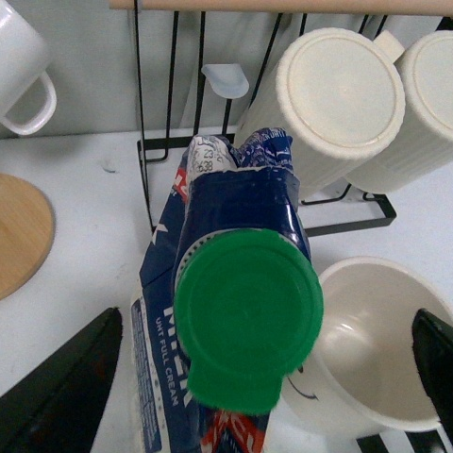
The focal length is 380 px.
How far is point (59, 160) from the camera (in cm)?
34.5
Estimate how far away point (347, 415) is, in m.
0.186
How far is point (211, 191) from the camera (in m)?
0.085
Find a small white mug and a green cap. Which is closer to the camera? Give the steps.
Small white mug: at (333, 92), depth ≈ 19.5 cm
Green cap: at (247, 304), depth ≈ 7.1 cm
Comparison: 7.1 < 19.5
Answer: green cap
